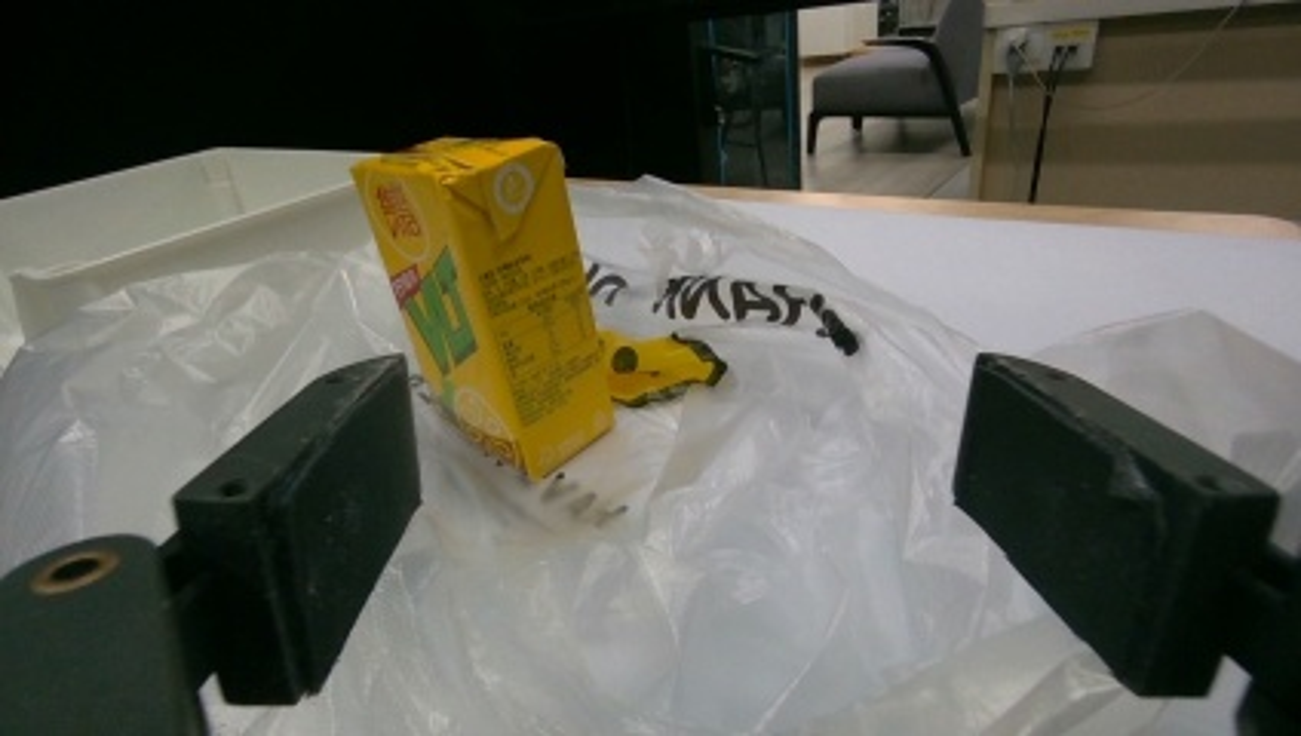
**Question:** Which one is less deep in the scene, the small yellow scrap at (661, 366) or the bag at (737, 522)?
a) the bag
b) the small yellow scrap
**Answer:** a

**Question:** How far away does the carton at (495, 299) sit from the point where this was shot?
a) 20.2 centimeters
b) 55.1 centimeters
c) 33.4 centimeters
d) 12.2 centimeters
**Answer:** a

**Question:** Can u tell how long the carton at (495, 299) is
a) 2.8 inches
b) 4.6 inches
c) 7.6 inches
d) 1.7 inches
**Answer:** b

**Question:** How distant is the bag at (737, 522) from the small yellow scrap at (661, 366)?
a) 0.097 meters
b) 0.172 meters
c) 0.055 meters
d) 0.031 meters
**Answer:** a

